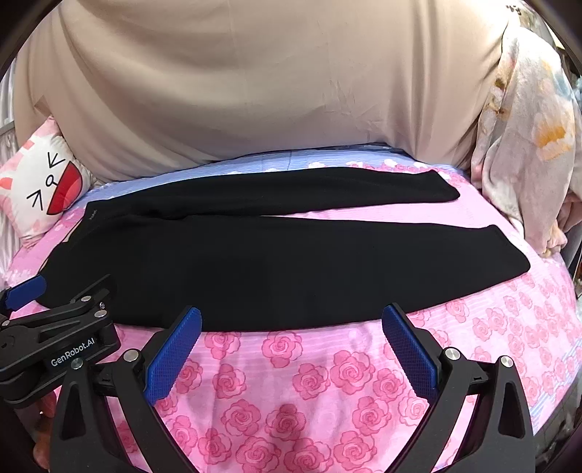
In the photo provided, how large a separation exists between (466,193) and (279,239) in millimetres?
461

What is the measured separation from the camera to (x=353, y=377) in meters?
0.158

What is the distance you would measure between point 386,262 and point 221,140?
45.3 centimetres

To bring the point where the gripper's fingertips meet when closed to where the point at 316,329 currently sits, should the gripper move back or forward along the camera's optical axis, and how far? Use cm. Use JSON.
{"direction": "forward", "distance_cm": 7.0}

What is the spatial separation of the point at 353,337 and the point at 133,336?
0.230 m

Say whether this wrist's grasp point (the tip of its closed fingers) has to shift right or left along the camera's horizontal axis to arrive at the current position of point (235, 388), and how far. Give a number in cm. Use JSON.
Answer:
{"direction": "left", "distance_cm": 4.8}

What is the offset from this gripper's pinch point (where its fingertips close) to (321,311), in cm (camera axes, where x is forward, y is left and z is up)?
(7.9, -2.7, -2.8)

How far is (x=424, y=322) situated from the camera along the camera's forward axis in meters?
0.190

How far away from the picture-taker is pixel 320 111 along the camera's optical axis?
42.6cm

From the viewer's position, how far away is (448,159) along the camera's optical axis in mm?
496

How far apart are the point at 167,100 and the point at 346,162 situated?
1.456 ft

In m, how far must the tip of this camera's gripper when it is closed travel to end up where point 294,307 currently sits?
0.086

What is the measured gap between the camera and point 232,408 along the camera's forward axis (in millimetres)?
140

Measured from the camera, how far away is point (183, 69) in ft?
1.023

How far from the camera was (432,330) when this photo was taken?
0.594 ft

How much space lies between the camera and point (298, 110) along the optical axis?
419 millimetres

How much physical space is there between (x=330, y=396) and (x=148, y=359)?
142 millimetres

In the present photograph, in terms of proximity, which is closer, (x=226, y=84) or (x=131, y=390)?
(x=131, y=390)

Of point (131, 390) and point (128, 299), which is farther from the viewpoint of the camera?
point (128, 299)

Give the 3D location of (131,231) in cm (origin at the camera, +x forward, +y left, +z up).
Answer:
(29.4, 25.7, 2.0)

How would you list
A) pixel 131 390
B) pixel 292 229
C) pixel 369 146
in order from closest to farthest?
1. pixel 131 390
2. pixel 292 229
3. pixel 369 146

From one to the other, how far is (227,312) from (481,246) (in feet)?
1.221

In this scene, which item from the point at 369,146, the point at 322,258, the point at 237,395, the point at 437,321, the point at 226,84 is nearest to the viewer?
the point at 237,395

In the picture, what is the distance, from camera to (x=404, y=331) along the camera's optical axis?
8.5 cm

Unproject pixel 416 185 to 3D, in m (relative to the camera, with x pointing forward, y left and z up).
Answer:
(0.392, -0.250, 0.118)

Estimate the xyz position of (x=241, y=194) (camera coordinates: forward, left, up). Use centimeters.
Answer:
(33.7, 7.9, 7.8)

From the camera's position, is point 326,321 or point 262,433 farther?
point 326,321
